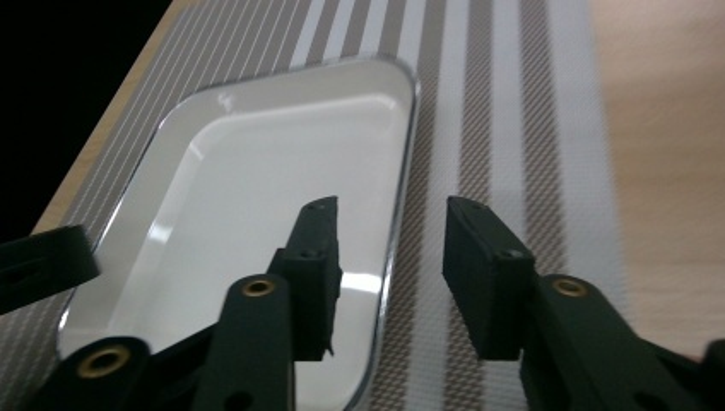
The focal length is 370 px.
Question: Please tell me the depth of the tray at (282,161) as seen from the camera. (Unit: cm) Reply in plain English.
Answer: From where the picture was taken, the tray at (282,161) is about 18.1 centimetres away.

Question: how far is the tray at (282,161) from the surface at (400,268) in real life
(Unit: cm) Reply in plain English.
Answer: The surface at (400,268) and the tray at (282,161) sit about 8.4 centimetres from each other.

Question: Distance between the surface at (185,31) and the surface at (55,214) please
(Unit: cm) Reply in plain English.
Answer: The 3D distance between the surface at (185,31) and the surface at (55,214) comes to 16.7 centimetres.

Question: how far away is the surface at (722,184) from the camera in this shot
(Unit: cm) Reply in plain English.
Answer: From the lens, the surface at (722,184) is about 10.4 centimetres away.

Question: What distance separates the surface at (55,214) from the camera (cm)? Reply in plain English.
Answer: Along the camera's viewing axis, the surface at (55,214) is 24.7 centimetres out.

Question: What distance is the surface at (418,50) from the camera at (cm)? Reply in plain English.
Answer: The estimated depth of the surface at (418,50) from the camera is 17.9 centimetres.

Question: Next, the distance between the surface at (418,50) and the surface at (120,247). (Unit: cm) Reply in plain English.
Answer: The vector from the surface at (418,50) to the surface at (120,247) has a length of 17.5 centimetres.

